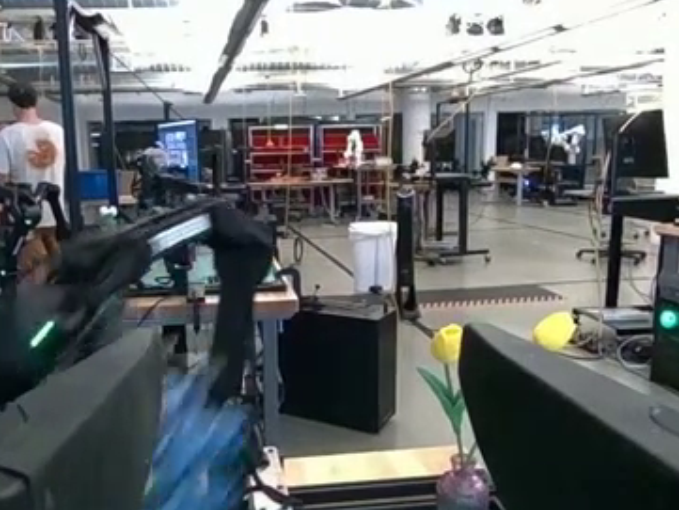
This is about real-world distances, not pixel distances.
the point at (309, 21) ↔ the point at (380, 324) distance	10.6 ft.
the point at (350, 187) observed depth	17.7 ft.
more distant of the point at (375, 484) / the point at (34, 413)	The point at (375, 484).
farthest of the point at (309, 21) and the point at (380, 324)	The point at (309, 21).
